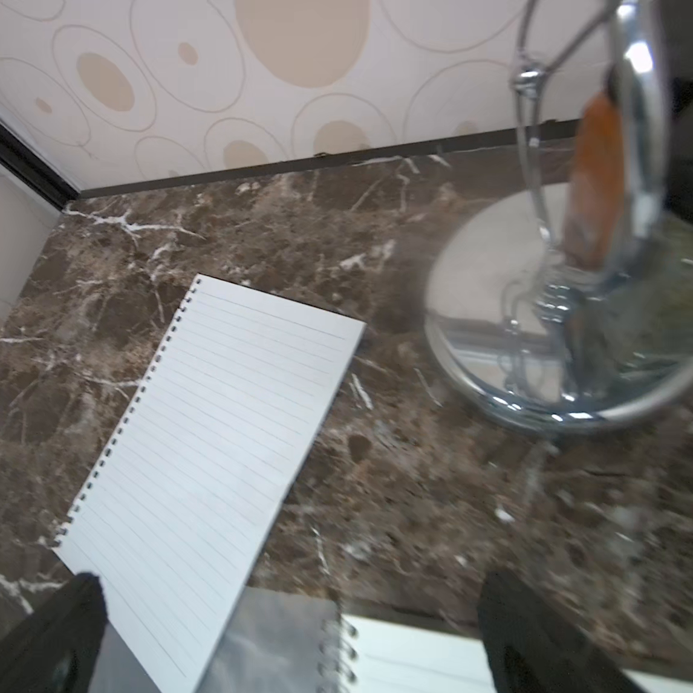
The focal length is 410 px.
How far is the fingertip position from the lined notebook near (182, 492)? ~22.4 centimetres
How far is the fingertip position from the lined page near (424, 681)? ~15.5 centimetres
